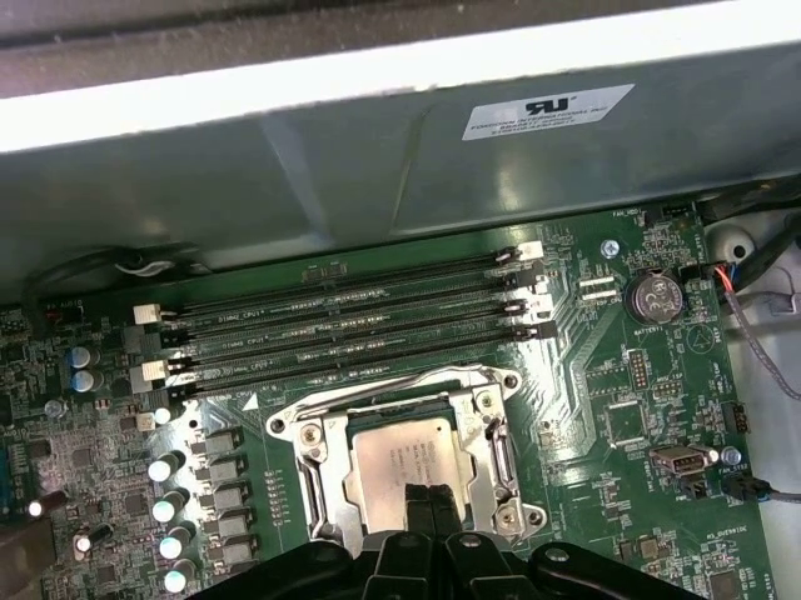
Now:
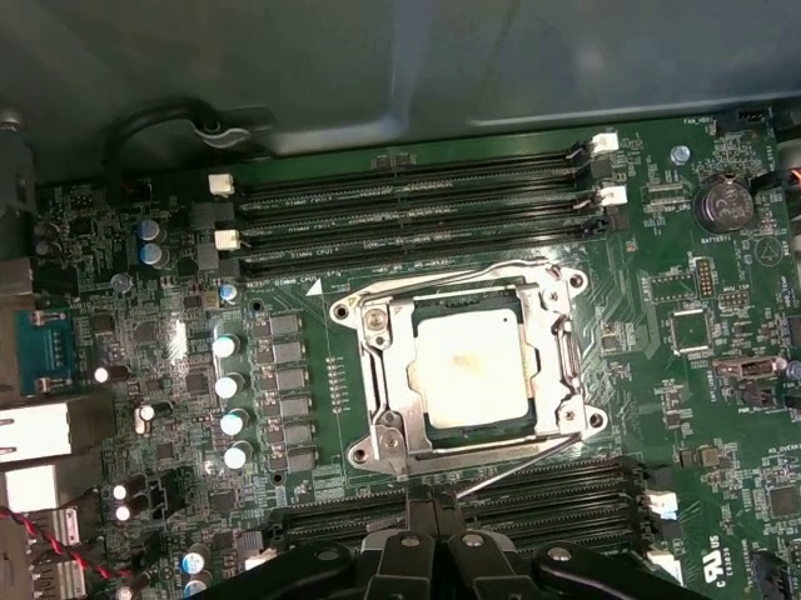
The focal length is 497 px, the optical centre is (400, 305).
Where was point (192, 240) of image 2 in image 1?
[125, 361]
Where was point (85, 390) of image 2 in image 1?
[22, 522]
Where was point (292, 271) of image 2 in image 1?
[227, 387]
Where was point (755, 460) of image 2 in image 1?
[694, 547]
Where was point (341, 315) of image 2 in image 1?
[277, 428]
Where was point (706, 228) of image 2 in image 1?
[638, 320]
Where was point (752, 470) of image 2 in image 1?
[692, 557]
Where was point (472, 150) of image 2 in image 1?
[402, 256]
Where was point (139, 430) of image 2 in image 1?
[78, 558]
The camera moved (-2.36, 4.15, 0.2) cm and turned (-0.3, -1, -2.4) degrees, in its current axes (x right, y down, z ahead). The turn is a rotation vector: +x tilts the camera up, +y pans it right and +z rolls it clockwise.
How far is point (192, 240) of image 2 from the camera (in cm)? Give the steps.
Same point in image 1: (125, 361)
Lens distortion: small
Corrected for the turn = (125, 361) rotated by (0.3, 1, 2.4) degrees = (134, 347)
Shift in y = 347 - 240 = 107 px
Pixels from centre = 347 - 305 = 42 px
Depth = (focal length × move down - pixels from centre × move ahead) / shift = (497 × 4.15 - 42 × 0.2) / 107 = (2062.55 - 8.4) / 107 = 2054.15 / 107 = 19.2 cm
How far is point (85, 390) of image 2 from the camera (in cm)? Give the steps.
Same point in image 1: (22, 522)
Lens distortion: small
Corrected for the turn = (22, 522) rotated by (0.3, 1, 2.4) degrees = (28, 501)
Shift in y = 501 - 390 = 111 px
Pixels from centre = 501 - 305 = 196 px
Depth = (focal length × move down - pixels from centre × move ahead) / shift = (497 × 4.15 - 196 × 0.2) / 111 = (2062.55 - 39.2) / 111 = 2023.35 / 111 = 18.2 cm
